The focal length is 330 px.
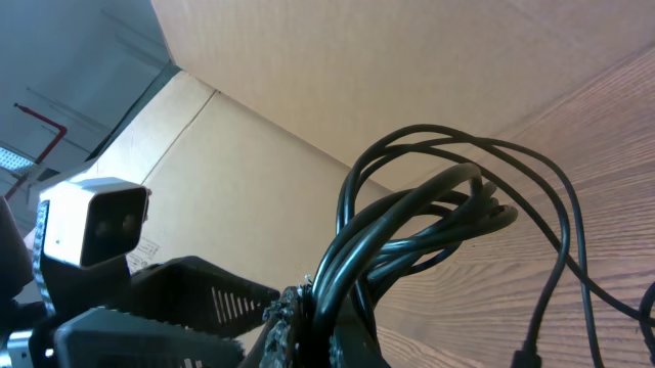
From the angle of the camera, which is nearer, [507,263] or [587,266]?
[587,266]

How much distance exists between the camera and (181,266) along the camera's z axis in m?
0.222

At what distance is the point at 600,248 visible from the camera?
0.299 meters

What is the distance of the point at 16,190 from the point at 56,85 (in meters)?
0.898

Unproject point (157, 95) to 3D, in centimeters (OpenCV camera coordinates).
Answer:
(-52.2, -27.2, 103.0)

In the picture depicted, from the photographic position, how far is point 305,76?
713 millimetres

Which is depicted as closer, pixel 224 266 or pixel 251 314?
pixel 251 314

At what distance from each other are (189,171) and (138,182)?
141 mm

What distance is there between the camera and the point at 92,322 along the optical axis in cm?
14.6

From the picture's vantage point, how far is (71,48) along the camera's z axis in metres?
2.683

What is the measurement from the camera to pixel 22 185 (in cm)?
250.9

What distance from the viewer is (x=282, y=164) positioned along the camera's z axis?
1.032m

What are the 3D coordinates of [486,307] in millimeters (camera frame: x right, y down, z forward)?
(196, 151, 398)

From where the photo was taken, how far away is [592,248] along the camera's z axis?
306 mm

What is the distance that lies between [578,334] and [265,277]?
77.1 centimetres

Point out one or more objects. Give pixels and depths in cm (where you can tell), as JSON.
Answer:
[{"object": "cardboard wall", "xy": [338, 71], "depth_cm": 64.6}, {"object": "cables", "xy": [430, 221]}]

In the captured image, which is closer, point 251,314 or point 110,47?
point 251,314

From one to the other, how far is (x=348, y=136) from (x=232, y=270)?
0.487 metres
